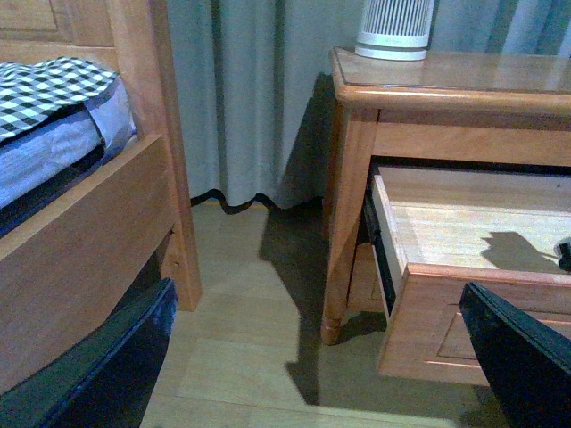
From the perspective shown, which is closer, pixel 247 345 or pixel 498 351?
pixel 498 351

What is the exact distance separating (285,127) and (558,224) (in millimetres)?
635

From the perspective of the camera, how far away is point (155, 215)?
0.541 metres

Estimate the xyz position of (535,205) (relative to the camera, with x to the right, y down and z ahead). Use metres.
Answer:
(0.320, -0.017, 0.450)

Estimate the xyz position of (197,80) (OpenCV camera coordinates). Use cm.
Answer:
(-21.7, -34.4, 88.1)

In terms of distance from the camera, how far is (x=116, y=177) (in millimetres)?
428

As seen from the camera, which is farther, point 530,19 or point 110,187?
point 530,19

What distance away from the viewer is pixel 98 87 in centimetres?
40.5

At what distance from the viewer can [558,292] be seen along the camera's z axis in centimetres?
23.8

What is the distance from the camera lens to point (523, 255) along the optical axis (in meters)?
0.367

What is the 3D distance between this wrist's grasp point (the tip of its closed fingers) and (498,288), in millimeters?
198

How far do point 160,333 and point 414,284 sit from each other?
0.682 ft

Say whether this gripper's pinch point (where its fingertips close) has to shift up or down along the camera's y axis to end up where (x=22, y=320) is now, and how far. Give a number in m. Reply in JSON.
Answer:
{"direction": "down", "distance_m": 0.061}

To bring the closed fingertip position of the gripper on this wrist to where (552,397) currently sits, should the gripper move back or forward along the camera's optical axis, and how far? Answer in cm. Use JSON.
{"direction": "back", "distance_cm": 3.1}

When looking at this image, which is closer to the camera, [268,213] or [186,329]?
[186,329]

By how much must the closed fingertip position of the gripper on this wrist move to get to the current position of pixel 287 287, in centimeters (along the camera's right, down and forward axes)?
(-0.3, 13.6, 71.9)

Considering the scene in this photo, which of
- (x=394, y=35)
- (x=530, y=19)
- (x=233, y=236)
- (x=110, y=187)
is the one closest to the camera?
(x=110, y=187)

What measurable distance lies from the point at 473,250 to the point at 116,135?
1.448 ft

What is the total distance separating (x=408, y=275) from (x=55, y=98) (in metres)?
0.368

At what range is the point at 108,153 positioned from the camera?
1.434 ft

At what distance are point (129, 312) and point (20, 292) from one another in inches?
10.64

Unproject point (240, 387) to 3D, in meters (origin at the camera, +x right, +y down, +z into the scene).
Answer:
(-0.076, 0.288, 0.605)

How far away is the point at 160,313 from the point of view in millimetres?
89

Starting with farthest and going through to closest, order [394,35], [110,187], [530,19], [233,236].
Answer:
[233,236] → [530,19] → [394,35] → [110,187]

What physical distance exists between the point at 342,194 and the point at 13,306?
1.233ft

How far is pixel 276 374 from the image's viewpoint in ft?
2.061

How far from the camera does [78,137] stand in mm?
379
